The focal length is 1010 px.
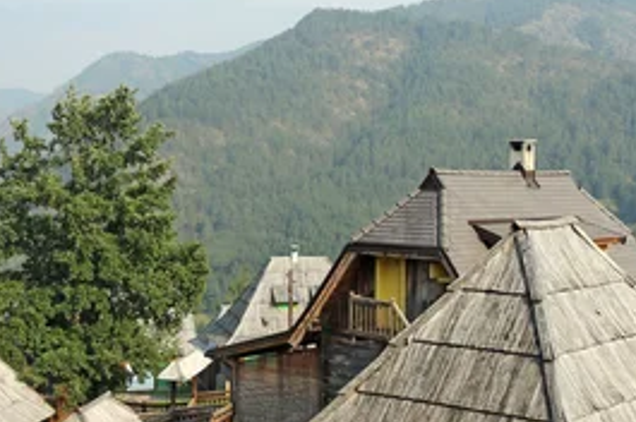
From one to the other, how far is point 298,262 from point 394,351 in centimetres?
3417

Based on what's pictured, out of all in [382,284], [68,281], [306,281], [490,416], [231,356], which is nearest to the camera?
[490,416]

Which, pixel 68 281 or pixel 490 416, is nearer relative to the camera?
pixel 490 416

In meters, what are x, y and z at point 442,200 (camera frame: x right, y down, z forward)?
(2.79, -0.24, 22.36)

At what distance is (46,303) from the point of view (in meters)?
33.0

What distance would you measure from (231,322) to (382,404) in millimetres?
33174

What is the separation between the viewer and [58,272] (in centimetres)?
3418

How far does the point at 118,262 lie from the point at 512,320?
22.8m

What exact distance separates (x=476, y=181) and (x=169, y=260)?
1431cm

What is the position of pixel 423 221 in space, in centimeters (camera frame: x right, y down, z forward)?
(233, 24, 2209)

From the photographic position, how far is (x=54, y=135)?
117 feet

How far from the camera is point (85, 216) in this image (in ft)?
109

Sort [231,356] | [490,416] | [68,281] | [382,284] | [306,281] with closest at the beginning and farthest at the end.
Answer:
[490,416], [382,284], [231,356], [68,281], [306,281]

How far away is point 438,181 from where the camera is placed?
2305 centimetres

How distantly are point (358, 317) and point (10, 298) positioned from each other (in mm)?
14917

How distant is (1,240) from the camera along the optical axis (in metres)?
33.6

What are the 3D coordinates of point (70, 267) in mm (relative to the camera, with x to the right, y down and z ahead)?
(-7892, 1800, 32973)

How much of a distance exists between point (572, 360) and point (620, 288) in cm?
206

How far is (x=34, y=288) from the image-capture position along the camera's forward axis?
33.6 m

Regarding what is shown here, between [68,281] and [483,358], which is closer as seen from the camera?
[483,358]

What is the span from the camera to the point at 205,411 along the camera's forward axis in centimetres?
3068

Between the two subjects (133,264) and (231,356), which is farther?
(133,264)

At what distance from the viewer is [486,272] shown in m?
13.0
